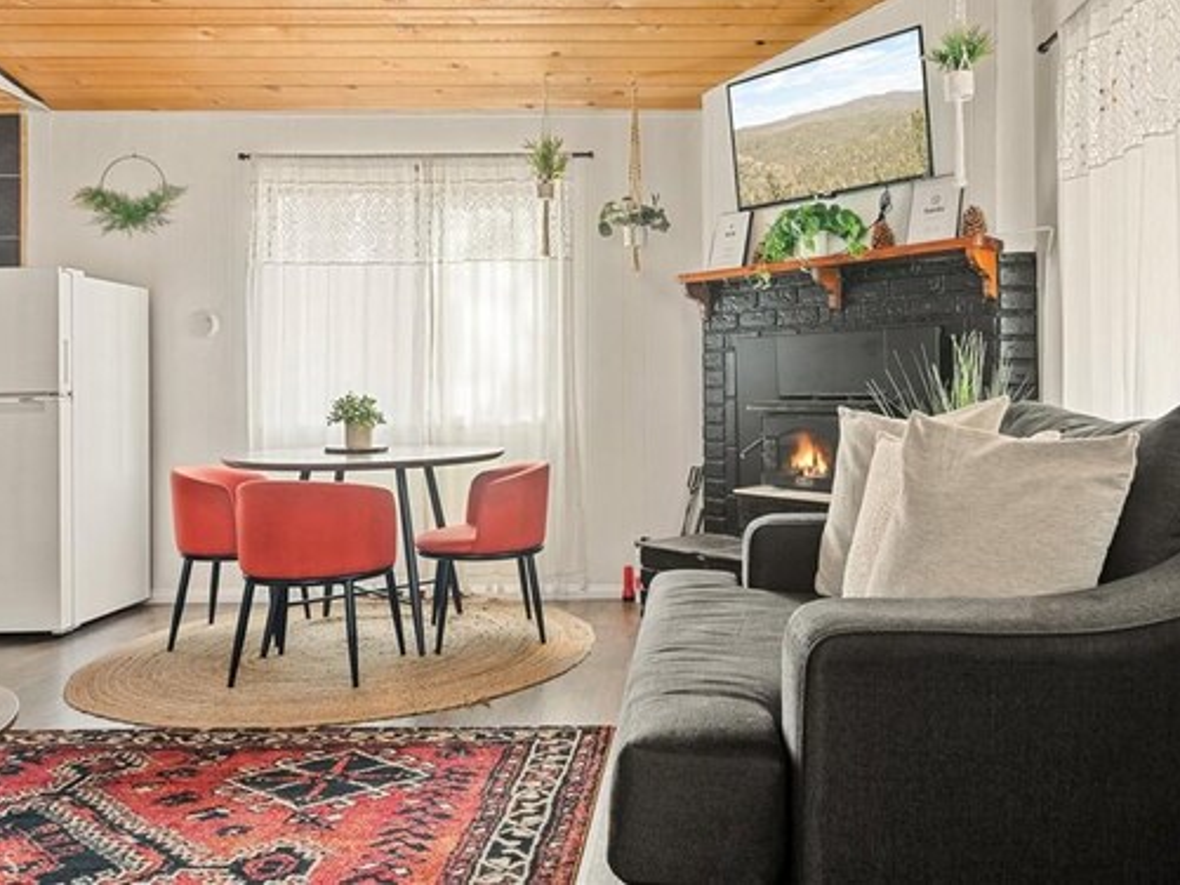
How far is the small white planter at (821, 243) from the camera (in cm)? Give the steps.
Opposite edges: (794, 251), (847, 245)
Real span ≈ 21.5 cm
Span in pixels = √((847 − 794)² + (251 − 245)²) = 53 px
Focal length ≈ 1170 px
Depth = focal length × real span ÷ span in pixels = 1170 × 21.5 ÷ 53 = 474.6 cm
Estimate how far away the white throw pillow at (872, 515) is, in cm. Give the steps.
Opposite edges: (897, 435), (856, 598)
Real span ≈ 35.2 cm
Span in pixels = √((897 − 856)² + (598 − 435)²) = 168 px
Depth = focal length × real span ÷ span in pixels = 1170 × 35.2 ÷ 168 = 245.1 cm
